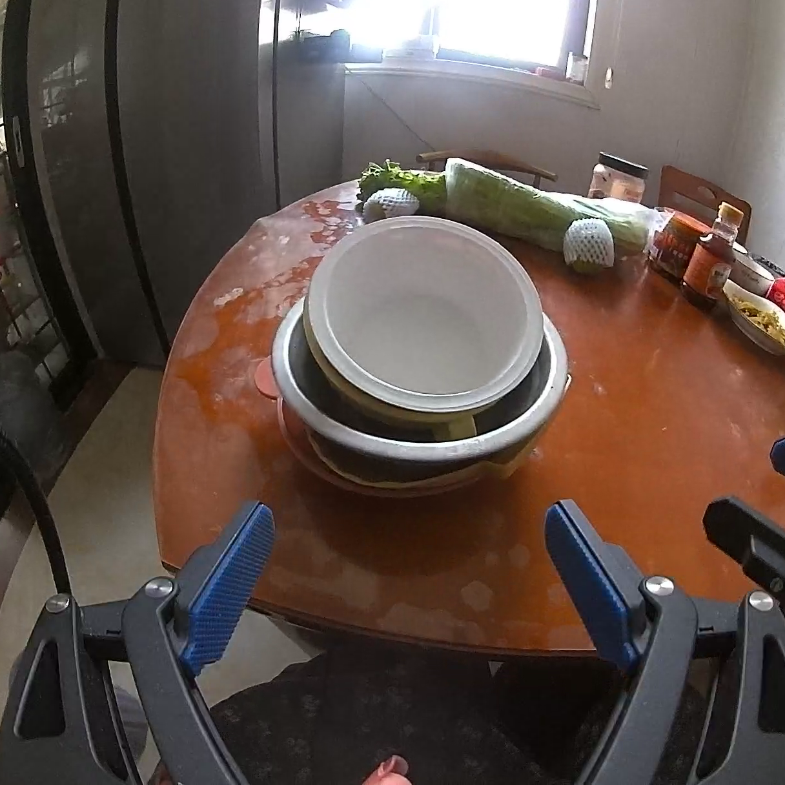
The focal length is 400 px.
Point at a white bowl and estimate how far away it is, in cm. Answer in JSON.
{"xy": [425, 314], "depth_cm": 20.8}
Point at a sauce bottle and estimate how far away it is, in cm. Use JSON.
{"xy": [712, 261], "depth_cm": 38.5}
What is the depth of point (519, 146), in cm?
119.3
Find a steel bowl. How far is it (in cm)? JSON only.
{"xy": [507, 422], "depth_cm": 16.8}
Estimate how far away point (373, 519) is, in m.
0.196
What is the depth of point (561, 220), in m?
0.427
